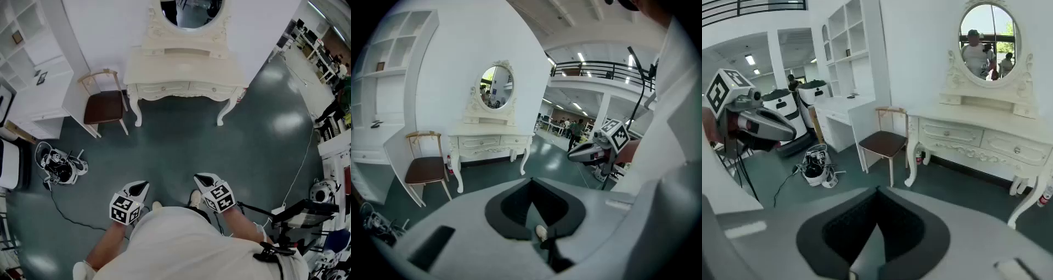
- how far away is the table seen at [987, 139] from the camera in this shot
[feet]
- The depth is 1.9ft.
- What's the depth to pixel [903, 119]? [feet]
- Maybe 5.0ft.
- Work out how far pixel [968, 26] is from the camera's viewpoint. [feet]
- The depth is 2.0ft.
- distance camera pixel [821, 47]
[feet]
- Estimated at 6.5ft.
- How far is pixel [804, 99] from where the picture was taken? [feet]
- Around 6.9ft.
